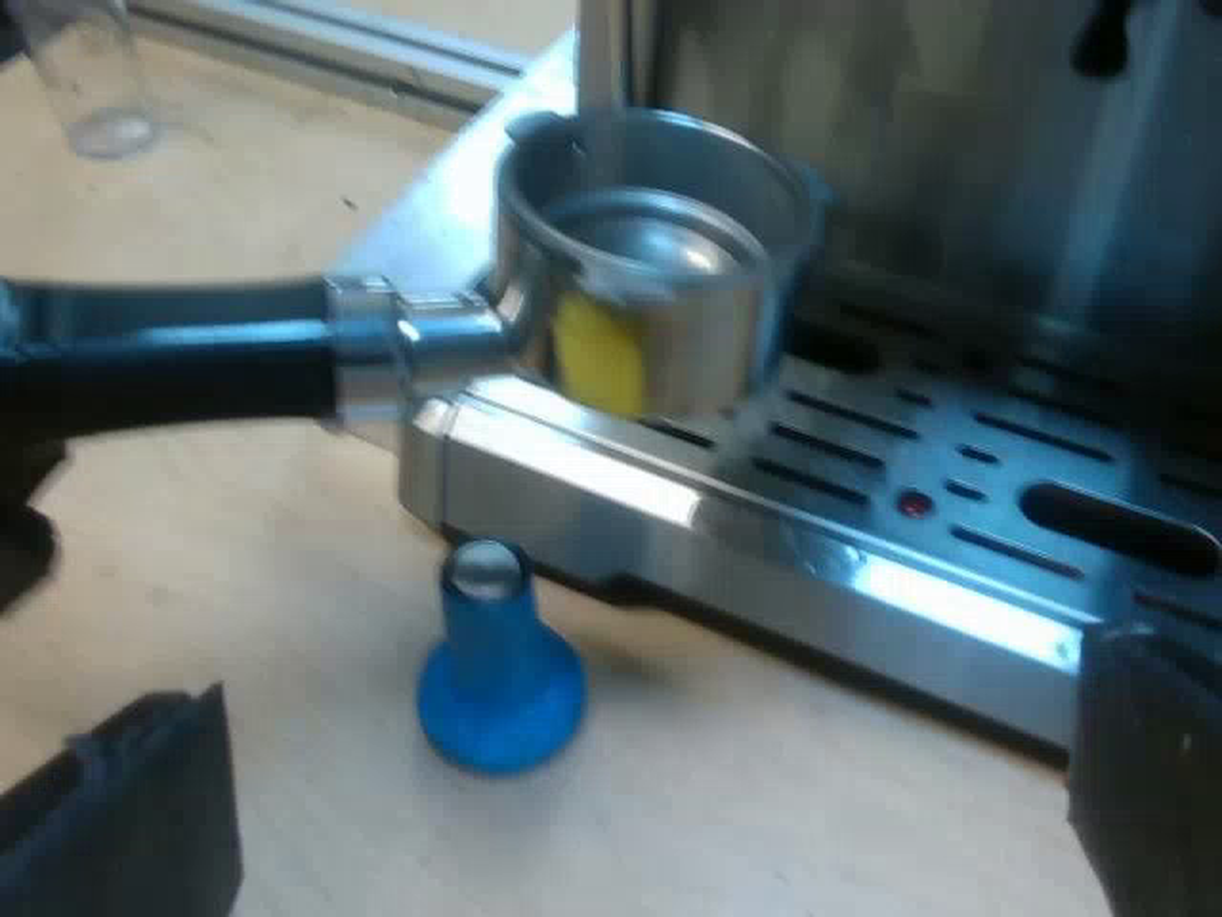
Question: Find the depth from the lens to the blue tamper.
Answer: 322 millimetres

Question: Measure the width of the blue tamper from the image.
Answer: 47 millimetres

